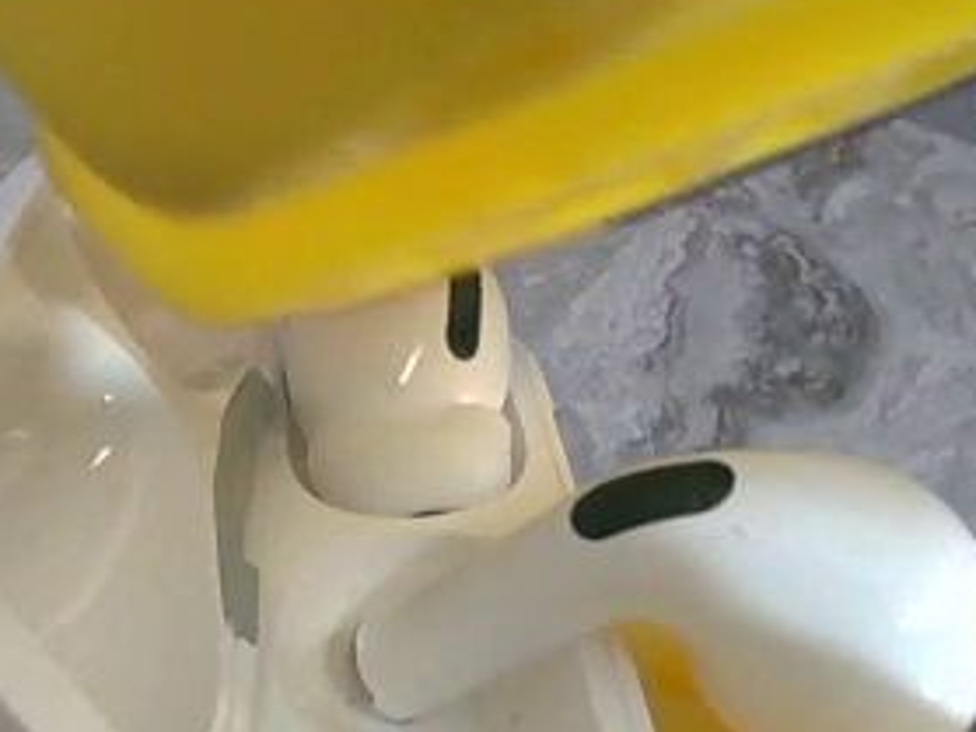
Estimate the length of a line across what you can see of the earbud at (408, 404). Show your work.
True span ~ 1.3 cm
Endpoints: (301, 433), (507, 379)
Span in the image = sqrt((507 - 301)**2 + (433 - 379)**2) = 213 px
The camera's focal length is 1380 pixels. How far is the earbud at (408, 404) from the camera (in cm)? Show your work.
Depth = focal length * true span / span in the image = 1380 * 1.3 / 213 = 8.4 cm
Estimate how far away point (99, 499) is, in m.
0.067
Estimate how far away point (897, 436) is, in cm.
45.6
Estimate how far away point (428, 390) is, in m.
0.081
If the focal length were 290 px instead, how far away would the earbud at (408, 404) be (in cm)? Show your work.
Depth = focal length * true span / span in the image = 290 * 1.3 / 213 = 1.8 cm
